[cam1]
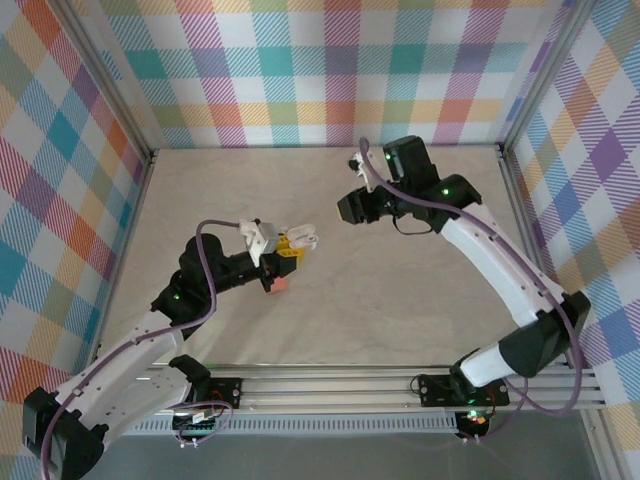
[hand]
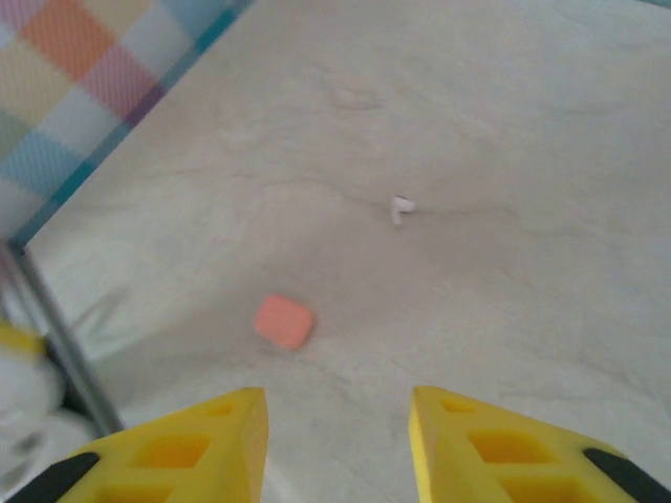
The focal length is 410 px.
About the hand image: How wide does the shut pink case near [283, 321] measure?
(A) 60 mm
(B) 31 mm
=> (A) 60 mm
